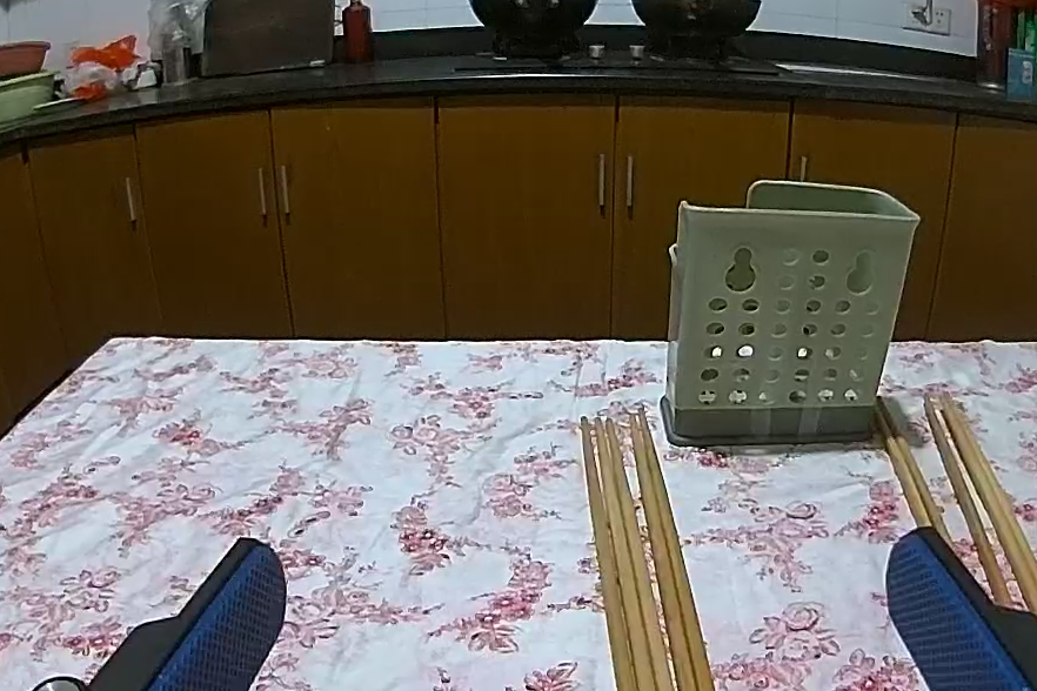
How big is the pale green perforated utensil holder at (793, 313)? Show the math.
Physical size ≈ 15.8 cm
Edge pixels: (780, 444), (799, 183)
Size in the image = sqrt((799 - 780)^2 + (444 - 183)^2) = 262 px
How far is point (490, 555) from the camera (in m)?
0.329
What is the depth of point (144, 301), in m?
1.600
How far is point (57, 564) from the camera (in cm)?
28.5
